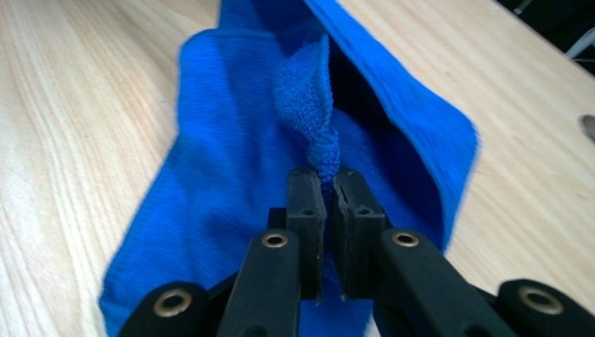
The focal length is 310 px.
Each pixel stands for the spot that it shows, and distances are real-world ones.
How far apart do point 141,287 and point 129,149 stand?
80mm

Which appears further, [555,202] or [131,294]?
[555,202]

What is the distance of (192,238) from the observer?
0.124 metres

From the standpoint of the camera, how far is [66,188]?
0.456ft

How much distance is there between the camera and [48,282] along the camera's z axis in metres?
0.120

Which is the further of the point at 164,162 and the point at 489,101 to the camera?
the point at 489,101

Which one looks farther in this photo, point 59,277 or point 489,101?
point 489,101

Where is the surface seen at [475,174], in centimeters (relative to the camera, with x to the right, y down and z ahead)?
(12.2, 0.4, 20.8)

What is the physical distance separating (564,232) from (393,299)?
208 mm

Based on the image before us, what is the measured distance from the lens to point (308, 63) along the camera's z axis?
0.125 metres

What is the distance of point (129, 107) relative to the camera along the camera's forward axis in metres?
0.169

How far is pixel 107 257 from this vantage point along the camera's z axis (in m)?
0.124

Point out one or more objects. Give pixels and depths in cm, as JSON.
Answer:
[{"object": "table", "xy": [63, 141], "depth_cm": 15.0}, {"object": "cloth", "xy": [232, 162], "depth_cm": 14.9}]

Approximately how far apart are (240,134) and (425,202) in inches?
3.74

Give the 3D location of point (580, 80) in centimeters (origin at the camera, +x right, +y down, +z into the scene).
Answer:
(29.5, -9.1, 31.6)

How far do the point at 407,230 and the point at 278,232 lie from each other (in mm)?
30

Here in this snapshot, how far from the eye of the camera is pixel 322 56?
0.117 metres

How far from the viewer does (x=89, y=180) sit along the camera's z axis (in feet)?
0.471
